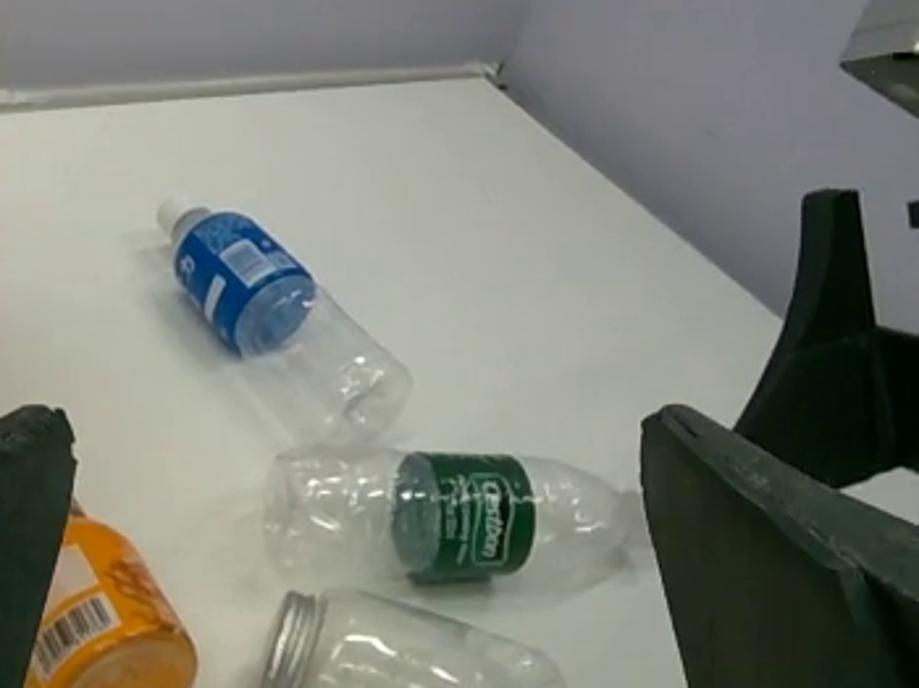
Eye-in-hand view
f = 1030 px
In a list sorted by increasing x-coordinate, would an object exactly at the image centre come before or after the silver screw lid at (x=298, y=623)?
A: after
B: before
A: after
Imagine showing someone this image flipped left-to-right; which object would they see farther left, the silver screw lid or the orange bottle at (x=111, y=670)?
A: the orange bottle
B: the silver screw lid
B: the silver screw lid
